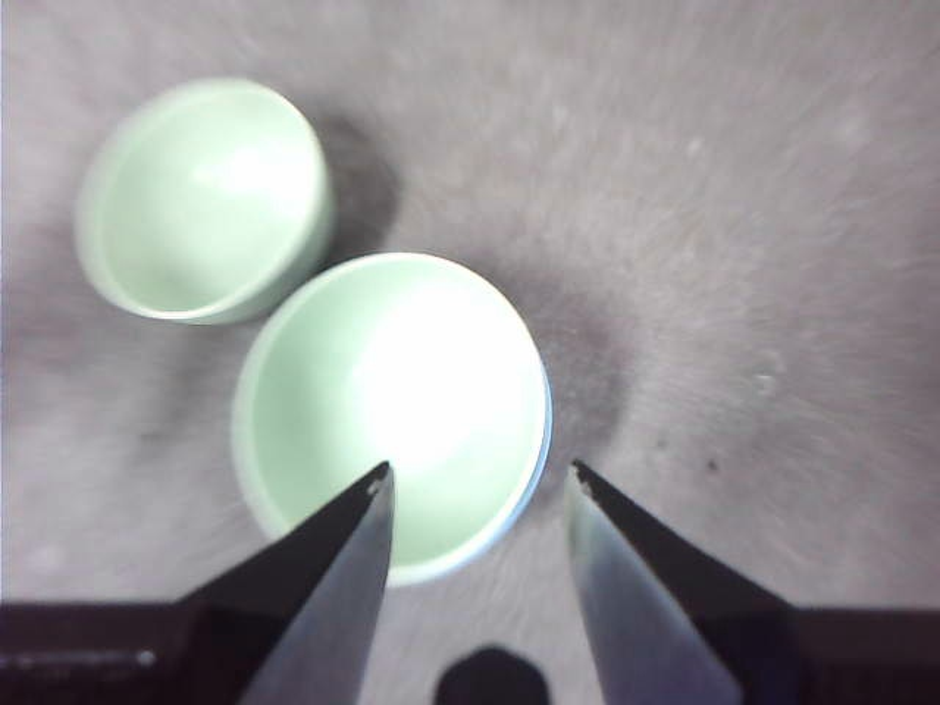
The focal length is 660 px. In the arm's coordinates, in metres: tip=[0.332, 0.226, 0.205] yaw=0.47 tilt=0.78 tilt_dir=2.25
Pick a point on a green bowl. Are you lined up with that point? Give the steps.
Green bowl: at (400, 360)
Going straight down, the gripper lands at: (559, 558)
Offset right in the image ≈ -0.077 m
Offset up in the image ≈ 0.096 m
Image right, in the arm's axes = (cos(yaw), sin(yaw)) = (cos(0.47), sin(0.47)) = (0.892, 0.453)
Image up, in the arm's axes = (-sin(yaw), cos(yaw)) = (-0.453, 0.892)
Move = offset right · image right + offset up · image up = -0.077 · (0.892, 0.453) + 0.096 · (-0.453, 0.892) = (-0.112, 0.051) m
Target = tip + move = (0.332, 0.226) + (-0.112, 0.051) = (0.220, 0.277) m
Length of the move = √((-0.112)² + 0.051²) = 0.123 m
Lined up (within 0.02 m)? 0.123 ≥ 0.02, so no
